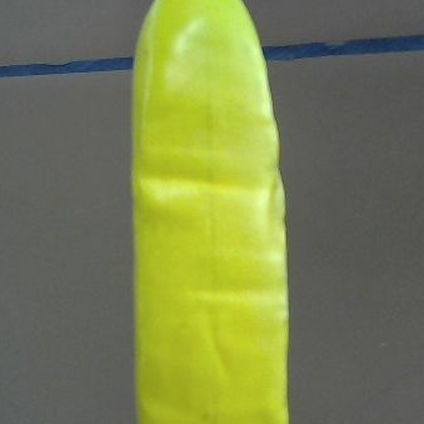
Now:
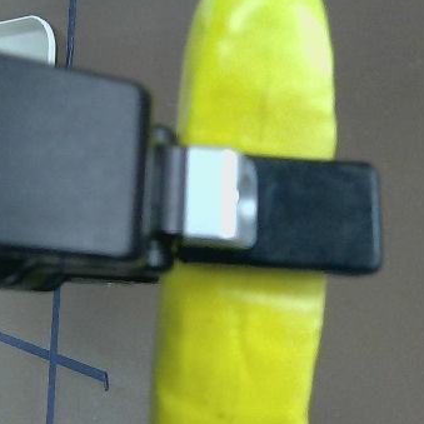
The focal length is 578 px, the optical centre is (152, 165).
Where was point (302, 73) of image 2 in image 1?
moved
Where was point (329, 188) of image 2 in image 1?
moved
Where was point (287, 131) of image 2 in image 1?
moved
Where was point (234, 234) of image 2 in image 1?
moved
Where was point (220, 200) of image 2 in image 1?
moved
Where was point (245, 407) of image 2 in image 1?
moved
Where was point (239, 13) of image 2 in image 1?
moved
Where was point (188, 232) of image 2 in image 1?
moved
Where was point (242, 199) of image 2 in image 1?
moved
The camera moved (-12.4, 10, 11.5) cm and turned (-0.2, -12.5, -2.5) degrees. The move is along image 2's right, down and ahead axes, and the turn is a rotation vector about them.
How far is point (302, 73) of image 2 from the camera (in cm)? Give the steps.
Match in image 1: it moved, so can't triangulate
Depth by eye ≈ 11.0 cm
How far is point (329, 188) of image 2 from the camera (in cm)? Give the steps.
Match in image 1: it moved, so can't triangulate
Depth by eye ≈ 10.5 cm
